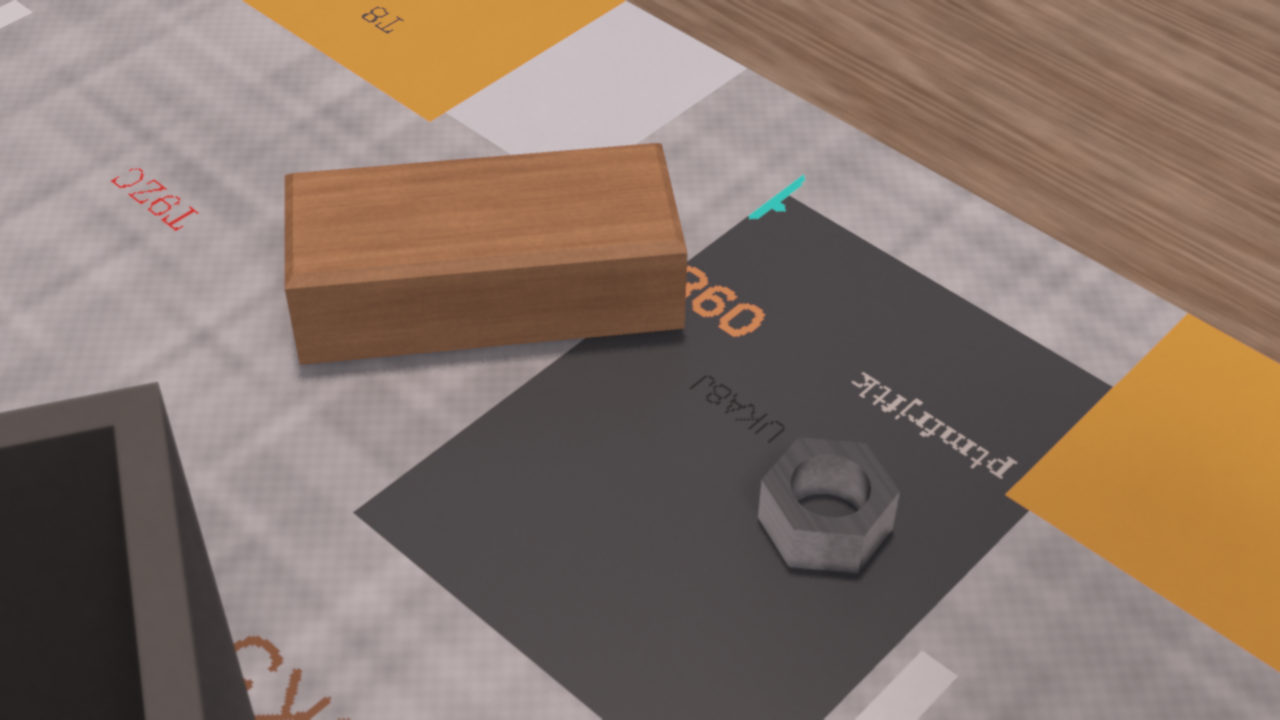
1. what is distance of the block at <482, 252> to the camera
[centimeters]
24.5 cm from the camera.
2. So how far away from us is the nut at <838, 478> in this picture? [centimeters]
Looks like 23.6 cm.
3. distance camera the point at <651, 229>
[centimeters]
Close to 24.8 cm.
4. Say which is more distant from the camera: the point at <799, 545> or the point at <124, 585>.
The point at <799, 545> is farther.
5. How far off is the point at <459, 630> from whoever took this picture? [centimeters]
The depth is 22.2 cm.
